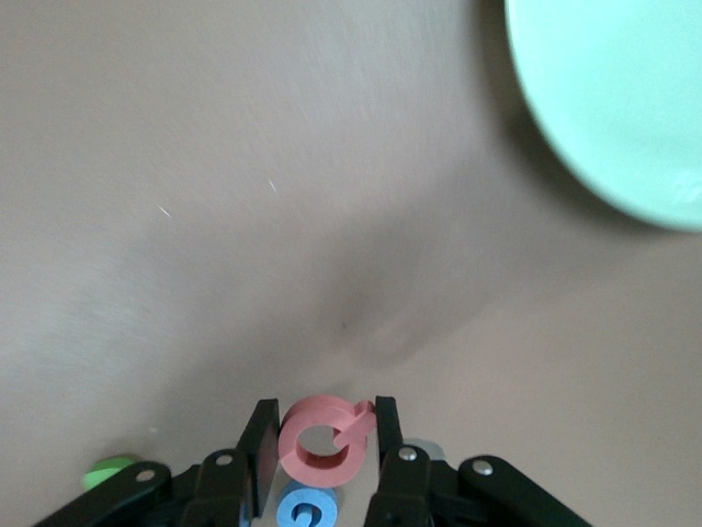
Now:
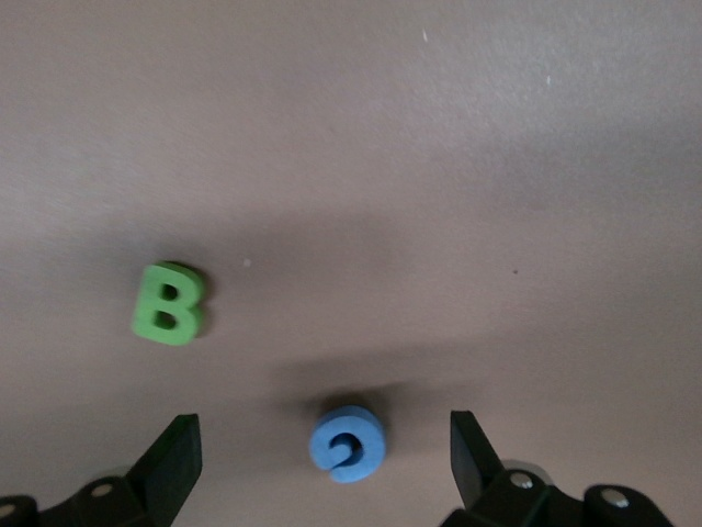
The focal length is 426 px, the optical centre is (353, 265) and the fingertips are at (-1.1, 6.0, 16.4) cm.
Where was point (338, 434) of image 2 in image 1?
[298, 504]
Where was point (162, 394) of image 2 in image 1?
out of view
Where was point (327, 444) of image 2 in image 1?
[290, 515]
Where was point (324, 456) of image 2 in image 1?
[290, 526]
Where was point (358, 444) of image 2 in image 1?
[316, 509]
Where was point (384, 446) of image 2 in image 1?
[334, 502]
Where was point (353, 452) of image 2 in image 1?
[313, 517]
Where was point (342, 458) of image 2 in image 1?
[306, 524]
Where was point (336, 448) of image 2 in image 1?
[299, 518]
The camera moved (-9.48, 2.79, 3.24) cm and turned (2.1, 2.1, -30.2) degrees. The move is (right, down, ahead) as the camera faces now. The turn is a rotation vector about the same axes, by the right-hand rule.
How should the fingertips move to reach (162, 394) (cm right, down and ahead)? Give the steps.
In image 1: out of view, so can't triangulate
Estimated depth ≈ 18.5 cm
Right of the camera = (x − centre x) × depth / focal length = (162 − 353) × 18.5 / 426 = -8.3 cm
Down from the camera = (y − centre y) × depth / focal length = (394 − 265) × 18.5 / 426 = 5.6 cm
Offset = (right, down, depth) − fingertips = (-8.3, 5.6, 18.5) − (-1.1, 6.0, 16.4) = (-7.2, -0.4, 2.1) cm
Between the fingers? no
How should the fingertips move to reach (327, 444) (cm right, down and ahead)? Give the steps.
In image 1: (290, 515)
Lens distortion: small
Corrected for the turn = (290, 515) rotated by (-2.1, -2.1, 30.2) degrees = (148, 466)
Parallax in x = 148 − 327 = -179 px
Pixels from centre = 148 − 353 = -205 px
Depth = (focal length × move right − pixels from centre × move ahead) / parallax = (426 × (-9.48) − (-205) × 3.24) / (-179) = (-4038.48 − (-664.2)) / (-179) = -3374.28 / (-179) = 18.9 cm
Right of the camera = (x − centre x) × depth / focal length = (327 − 353) × 18.9 / 426 = -1.2 cm
Down from the camera = (y − centre y) × depth / focal length = (444 − 265) × 18.9 / 426 = 7.9 cm
Offset = (right, down, depth) − fingertips = (-1.2, 7.9, 18.9) − (-1.1, 6.0, 16.4) = (-0.1, 1.9, 2.5) cm
Between the fingers? no
